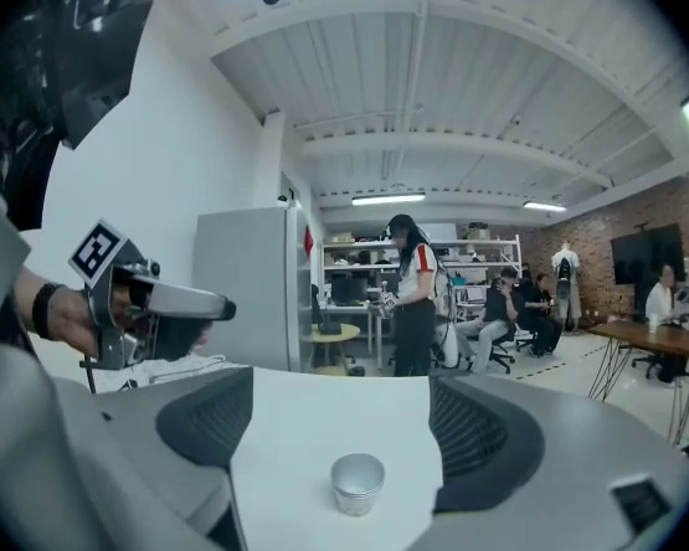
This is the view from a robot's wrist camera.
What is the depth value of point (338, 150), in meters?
Its depth is about 2.026 meters.
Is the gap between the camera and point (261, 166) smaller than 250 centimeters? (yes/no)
yes
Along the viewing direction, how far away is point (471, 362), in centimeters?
202.9 centimeters or so.
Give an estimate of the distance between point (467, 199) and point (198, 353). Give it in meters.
It's about 4.485 meters.
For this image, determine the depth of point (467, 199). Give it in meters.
It's roughly 3.224 meters from the lens.
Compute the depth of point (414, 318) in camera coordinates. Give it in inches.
Looks like 47.0 inches.
